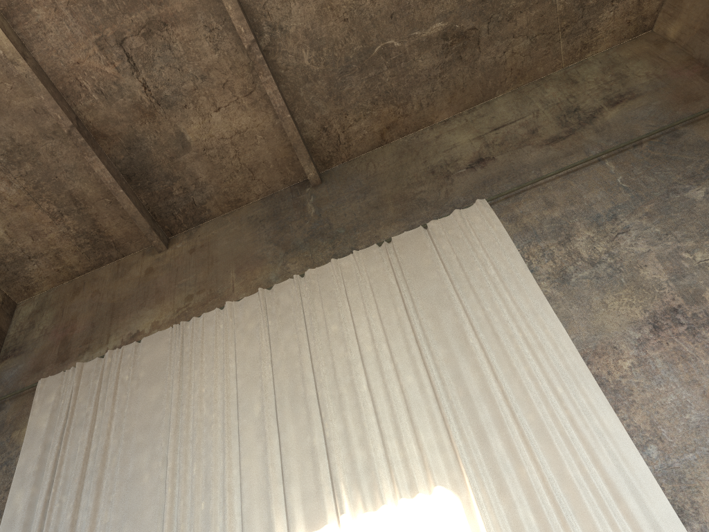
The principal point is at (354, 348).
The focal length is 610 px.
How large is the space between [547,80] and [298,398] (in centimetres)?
737

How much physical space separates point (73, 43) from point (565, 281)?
800 cm

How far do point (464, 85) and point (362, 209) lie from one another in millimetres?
2961

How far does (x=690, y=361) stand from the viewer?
20.8 feet

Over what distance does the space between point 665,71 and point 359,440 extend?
25.6 feet

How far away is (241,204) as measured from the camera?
11.6 metres

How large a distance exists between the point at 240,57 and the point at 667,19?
712 centimetres

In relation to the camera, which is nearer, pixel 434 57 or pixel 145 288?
pixel 434 57

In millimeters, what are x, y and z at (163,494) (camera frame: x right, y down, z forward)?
(-2350, 1806, 7497)

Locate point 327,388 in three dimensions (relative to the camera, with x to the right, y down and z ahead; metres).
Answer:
(-0.34, 0.51, 7.66)

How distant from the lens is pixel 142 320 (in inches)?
407

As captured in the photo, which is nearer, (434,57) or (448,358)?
(448,358)

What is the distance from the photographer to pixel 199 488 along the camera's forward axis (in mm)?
7354

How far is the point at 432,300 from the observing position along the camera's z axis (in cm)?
797

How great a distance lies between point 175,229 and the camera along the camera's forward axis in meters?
11.7

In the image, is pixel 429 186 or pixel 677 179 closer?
pixel 677 179

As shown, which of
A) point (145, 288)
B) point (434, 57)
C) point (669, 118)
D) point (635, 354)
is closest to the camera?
point (635, 354)

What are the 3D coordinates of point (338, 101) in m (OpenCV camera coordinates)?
(-0.28, -4.25, 10.49)

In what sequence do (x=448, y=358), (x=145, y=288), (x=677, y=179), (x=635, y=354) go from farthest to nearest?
(x=145, y=288), (x=677, y=179), (x=448, y=358), (x=635, y=354)

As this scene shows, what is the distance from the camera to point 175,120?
1026 centimetres

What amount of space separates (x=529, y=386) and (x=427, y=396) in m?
1.15

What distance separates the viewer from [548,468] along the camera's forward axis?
236 inches

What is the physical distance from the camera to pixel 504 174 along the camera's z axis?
30.9 feet
